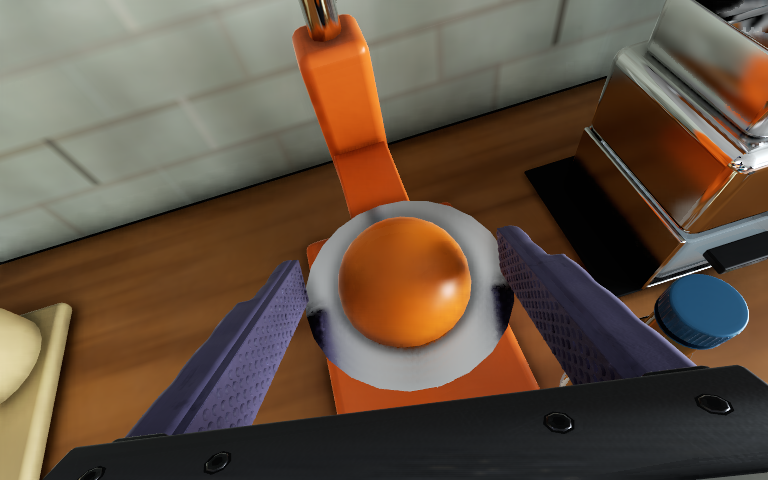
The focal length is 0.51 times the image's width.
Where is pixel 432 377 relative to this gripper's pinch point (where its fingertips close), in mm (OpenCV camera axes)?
(16, 53, -13)

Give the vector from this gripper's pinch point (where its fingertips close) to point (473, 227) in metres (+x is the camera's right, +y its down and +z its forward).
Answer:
(0.045, -0.020, 0.030)

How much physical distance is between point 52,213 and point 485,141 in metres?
0.571

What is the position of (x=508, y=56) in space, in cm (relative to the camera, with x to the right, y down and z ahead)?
(15.7, -23.1, 50.8)

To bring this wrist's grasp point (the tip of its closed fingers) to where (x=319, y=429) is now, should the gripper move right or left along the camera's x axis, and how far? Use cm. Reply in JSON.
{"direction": "left", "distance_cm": 2.0}

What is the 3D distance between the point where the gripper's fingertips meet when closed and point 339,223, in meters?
0.308

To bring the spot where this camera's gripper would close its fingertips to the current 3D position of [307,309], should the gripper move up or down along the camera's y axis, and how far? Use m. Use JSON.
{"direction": "down", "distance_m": 0.026}

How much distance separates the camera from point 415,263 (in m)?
0.191

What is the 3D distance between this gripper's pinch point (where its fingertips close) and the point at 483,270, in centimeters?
4.9

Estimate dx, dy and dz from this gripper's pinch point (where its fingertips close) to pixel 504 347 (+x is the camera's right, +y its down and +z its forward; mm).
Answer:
(102, 85, 162)

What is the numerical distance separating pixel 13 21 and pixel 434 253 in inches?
16.67

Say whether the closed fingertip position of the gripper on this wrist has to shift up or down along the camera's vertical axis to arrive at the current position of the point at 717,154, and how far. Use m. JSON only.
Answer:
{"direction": "up", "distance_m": 0.071}

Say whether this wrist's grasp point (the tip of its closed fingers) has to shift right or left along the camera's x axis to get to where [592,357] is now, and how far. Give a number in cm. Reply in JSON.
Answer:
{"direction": "right", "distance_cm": 4.6}

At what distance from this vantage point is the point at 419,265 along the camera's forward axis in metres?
0.191

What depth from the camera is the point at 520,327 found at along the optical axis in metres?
0.402

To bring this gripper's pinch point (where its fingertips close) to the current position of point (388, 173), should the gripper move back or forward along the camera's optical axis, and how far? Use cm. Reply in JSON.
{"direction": "forward", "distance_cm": 7.0}

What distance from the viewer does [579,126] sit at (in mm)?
534

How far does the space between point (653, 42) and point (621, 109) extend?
54 millimetres

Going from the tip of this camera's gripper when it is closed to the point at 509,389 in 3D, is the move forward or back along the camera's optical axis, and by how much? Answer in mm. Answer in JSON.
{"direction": "forward", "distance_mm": 142}

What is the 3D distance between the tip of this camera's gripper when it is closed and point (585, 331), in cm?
11.1
